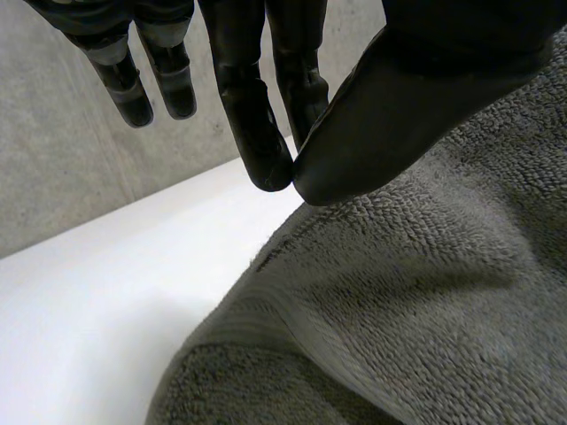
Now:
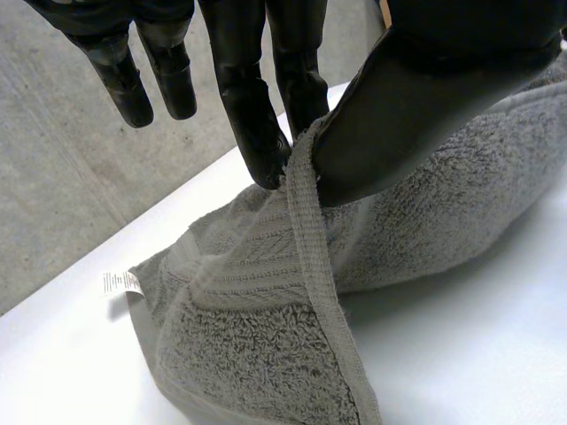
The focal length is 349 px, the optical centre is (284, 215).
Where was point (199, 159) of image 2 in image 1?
[225, 151]
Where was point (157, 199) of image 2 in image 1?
[172, 182]
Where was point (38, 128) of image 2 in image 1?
[67, 82]
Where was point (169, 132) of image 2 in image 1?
[201, 116]
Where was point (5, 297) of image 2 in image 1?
out of view
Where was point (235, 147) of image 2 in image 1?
hidden
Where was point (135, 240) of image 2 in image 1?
[138, 221]
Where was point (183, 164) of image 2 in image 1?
[208, 151]
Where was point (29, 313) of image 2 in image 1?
[9, 273]
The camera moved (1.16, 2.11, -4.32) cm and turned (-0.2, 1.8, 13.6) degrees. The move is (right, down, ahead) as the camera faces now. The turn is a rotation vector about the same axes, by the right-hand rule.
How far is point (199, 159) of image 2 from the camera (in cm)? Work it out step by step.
Match in image 1: (225, 151)
Lens distortion: small
Corrected for the turn = (225, 151) rotated by (0.2, -1.8, -13.6) degrees = (200, 166)
Shift in y = 166 - 159 = 7 px, too small to triangulate
Depth ~ 77.9 cm
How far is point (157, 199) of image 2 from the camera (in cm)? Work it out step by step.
Match in image 1: (172, 182)
Lens distortion: small
Corrected for the turn = (172, 182) rotated by (0.2, -1.8, -13.6) degrees = (155, 209)
Shift in y = 209 - 199 = 10 px
Pixels from centre = 209 - 215 = -6 px
Depth = (focal length * move down - pixels from centre * move ahead) / shift = (349 * 2.11 - (-6) * (-4.32)) / 10 = (736.39 - 25.92) / 10 = 710.47 / 10 = 71.0 cm
